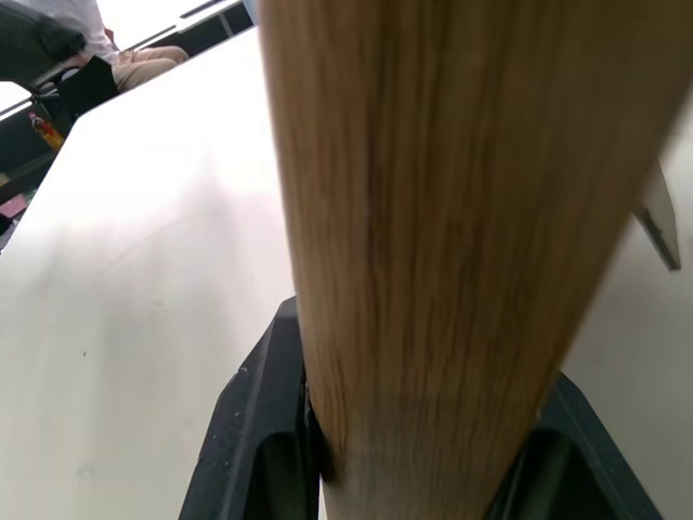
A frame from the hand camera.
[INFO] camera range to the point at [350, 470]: 6.2 centimeters
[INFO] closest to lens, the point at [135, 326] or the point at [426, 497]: the point at [426, 497]
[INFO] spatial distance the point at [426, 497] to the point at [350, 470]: 1.2 centimeters
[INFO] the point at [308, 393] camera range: 6.3 centimeters
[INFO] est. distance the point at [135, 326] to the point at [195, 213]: 8.6 centimeters
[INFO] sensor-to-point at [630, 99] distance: 3.6 centimeters
